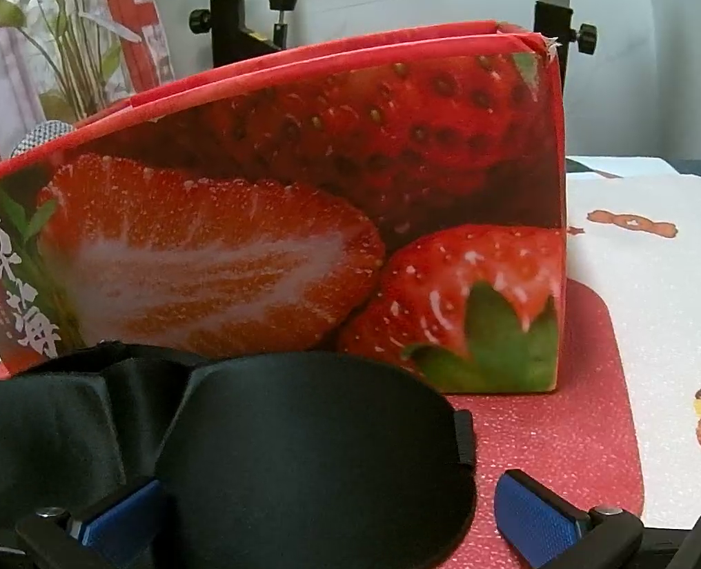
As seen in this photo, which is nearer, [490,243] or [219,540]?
[219,540]

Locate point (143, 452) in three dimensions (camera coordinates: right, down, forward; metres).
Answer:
(-0.061, 0.048, 0.136)

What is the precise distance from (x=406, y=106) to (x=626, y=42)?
109.7 centimetres

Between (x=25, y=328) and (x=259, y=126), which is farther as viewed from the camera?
(x=25, y=328)

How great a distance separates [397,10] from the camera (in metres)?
1.048

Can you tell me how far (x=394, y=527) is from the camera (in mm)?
119

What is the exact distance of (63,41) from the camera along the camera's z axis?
2.019 ft

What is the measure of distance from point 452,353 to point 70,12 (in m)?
0.769

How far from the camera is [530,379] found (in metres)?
0.183

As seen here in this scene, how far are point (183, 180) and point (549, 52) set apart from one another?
4.92 inches

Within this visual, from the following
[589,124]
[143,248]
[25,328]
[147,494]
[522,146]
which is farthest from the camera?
[589,124]

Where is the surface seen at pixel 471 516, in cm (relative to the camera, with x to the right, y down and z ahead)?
(3.5, 6.5, 13.3)

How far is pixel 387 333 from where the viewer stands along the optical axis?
187mm

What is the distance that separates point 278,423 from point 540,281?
9.6 cm

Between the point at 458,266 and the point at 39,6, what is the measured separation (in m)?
0.743

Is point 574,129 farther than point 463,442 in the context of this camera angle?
Yes

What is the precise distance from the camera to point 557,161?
142mm

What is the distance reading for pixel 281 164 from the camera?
0.161 m

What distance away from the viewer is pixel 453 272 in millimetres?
168

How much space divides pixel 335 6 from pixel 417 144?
44.10 inches

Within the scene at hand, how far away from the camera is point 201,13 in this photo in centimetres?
88.8

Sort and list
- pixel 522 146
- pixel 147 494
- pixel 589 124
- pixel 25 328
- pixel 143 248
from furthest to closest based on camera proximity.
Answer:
pixel 589 124, pixel 25 328, pixel 143 248, pixel 522 146, pixel 147 494

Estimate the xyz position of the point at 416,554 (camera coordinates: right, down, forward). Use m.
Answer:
(0.018, 0.071, 0.122)
